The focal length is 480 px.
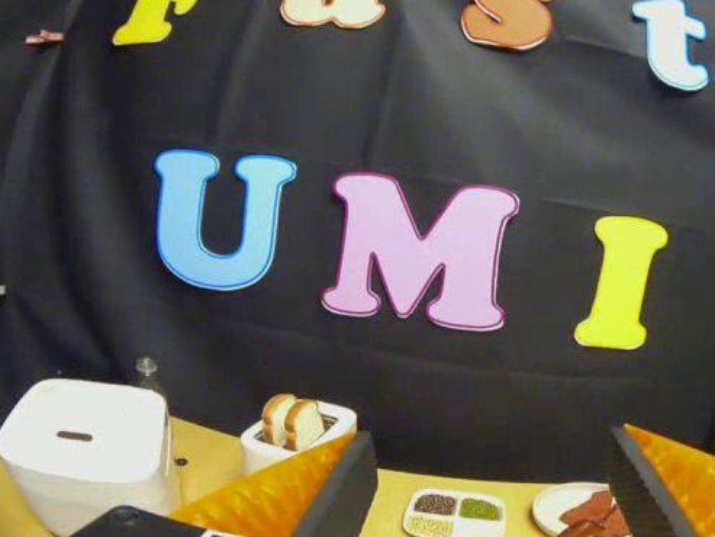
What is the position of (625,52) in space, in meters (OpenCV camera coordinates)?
(0.556, -0.534, 0.781)

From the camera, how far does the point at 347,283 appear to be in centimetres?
91.1

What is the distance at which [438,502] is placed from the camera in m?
0.688

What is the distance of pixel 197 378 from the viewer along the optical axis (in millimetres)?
996

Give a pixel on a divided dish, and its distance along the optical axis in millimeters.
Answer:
(453, 515), 645 millimeters

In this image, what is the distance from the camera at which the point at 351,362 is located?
3.039 ft

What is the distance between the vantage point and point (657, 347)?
0.810 metres

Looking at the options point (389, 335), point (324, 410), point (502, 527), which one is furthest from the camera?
point (389, 335)

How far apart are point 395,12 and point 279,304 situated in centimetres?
73.1

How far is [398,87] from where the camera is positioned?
86.9 cm

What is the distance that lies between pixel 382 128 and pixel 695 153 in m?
0.678

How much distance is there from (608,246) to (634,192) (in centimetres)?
14.0

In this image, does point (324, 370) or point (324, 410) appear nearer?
point (324, 410)

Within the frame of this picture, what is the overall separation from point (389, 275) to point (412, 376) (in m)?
0.235

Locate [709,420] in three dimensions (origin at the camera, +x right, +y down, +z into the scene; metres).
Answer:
(0.777, 0.437, 0.799)

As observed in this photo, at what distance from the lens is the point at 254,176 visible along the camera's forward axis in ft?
3.055

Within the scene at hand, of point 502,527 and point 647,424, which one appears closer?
point 502,527

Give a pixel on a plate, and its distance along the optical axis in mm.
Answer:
[548,507], 638 mm

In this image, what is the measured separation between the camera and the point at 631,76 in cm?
78.5
